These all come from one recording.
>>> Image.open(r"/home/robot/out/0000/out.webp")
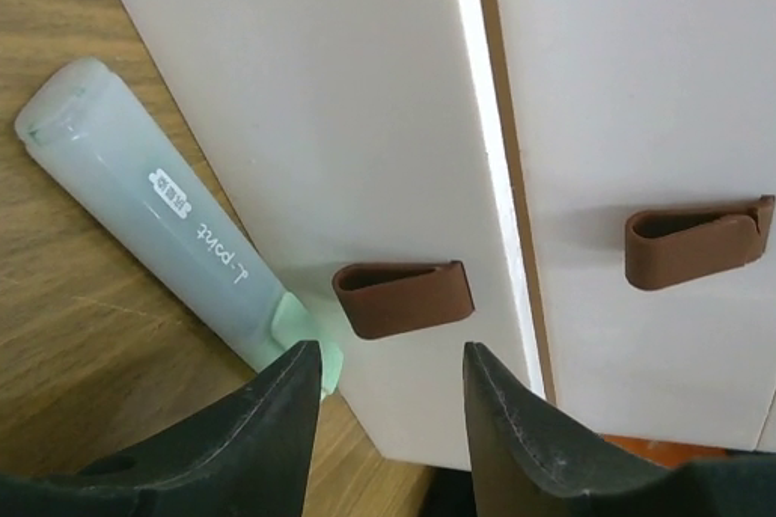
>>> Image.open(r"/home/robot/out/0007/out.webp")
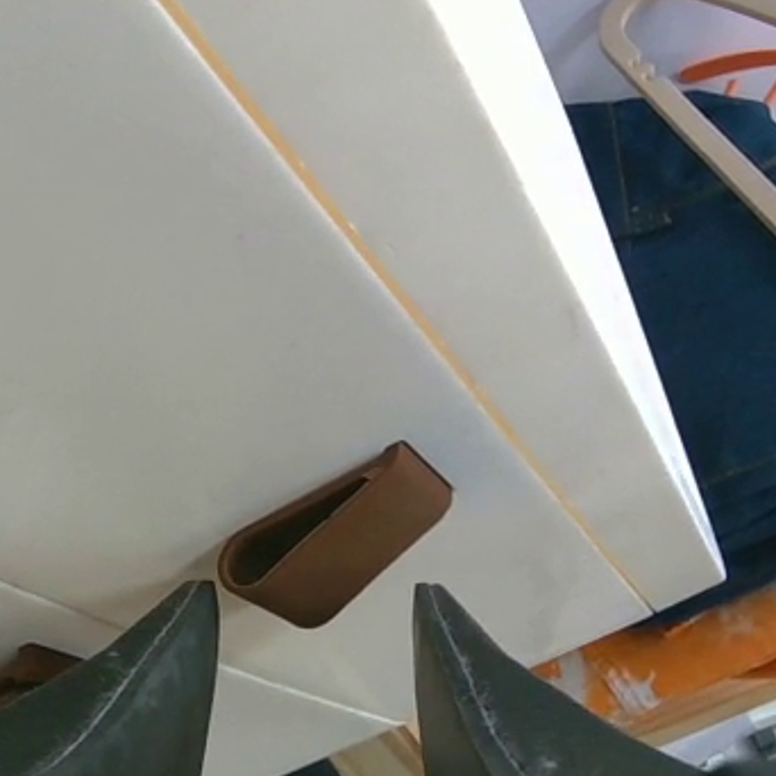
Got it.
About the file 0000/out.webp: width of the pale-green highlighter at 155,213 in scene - 2.2 cm
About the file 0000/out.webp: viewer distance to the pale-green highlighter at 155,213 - 12.3 cm
